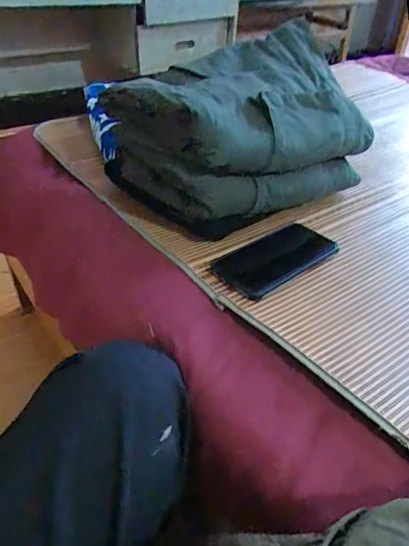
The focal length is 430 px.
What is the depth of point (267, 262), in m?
0.523
